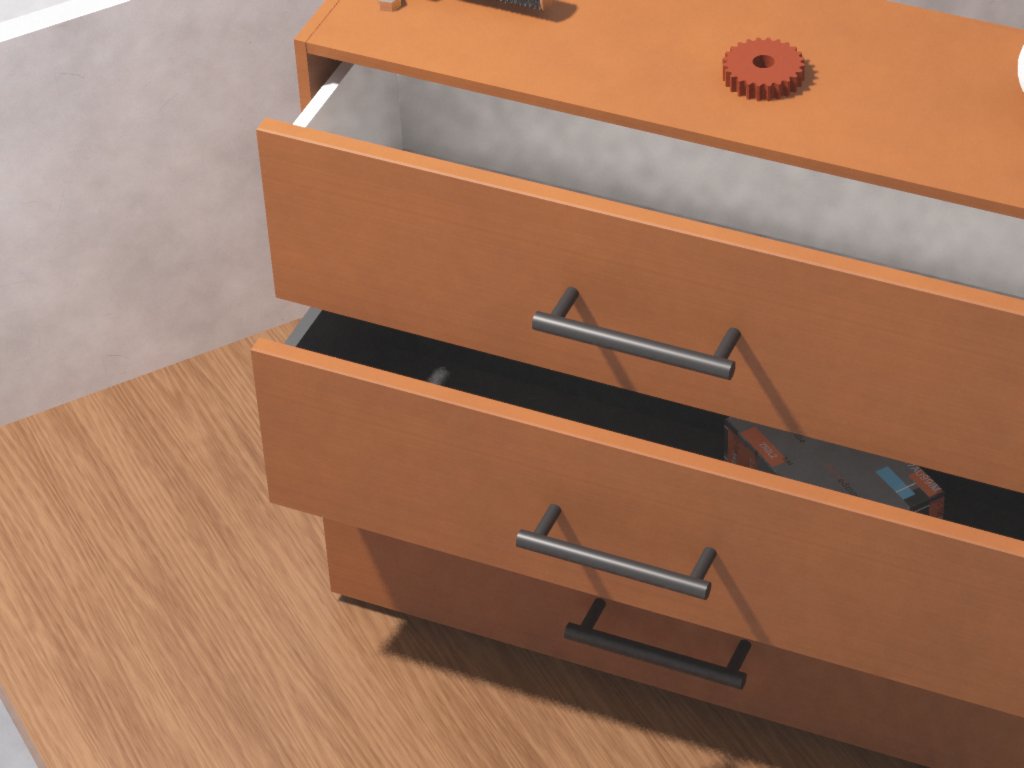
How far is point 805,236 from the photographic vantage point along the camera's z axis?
6.211 ft

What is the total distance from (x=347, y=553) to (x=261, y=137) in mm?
360

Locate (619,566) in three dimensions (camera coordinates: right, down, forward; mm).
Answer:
(62, 105, 1802)

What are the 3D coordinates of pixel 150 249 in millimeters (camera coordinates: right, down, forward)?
(-254, -95, 2202)

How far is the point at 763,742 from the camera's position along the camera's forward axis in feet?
6.51

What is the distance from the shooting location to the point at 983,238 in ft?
6.03

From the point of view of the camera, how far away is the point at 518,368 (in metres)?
2.02

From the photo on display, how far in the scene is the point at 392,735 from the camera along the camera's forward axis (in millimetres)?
2001

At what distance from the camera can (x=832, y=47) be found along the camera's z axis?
5.959ft

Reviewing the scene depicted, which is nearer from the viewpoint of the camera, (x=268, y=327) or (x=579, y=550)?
(x=579, y=550)

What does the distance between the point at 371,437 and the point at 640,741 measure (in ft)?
0.93

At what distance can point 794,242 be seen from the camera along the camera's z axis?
190.0 cm

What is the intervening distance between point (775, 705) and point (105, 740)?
42.9cm

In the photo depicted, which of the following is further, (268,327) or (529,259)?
(268,327)

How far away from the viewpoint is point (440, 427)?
72.46 inches

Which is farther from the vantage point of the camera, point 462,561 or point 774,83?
point 462,561

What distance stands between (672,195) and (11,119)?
0.46m
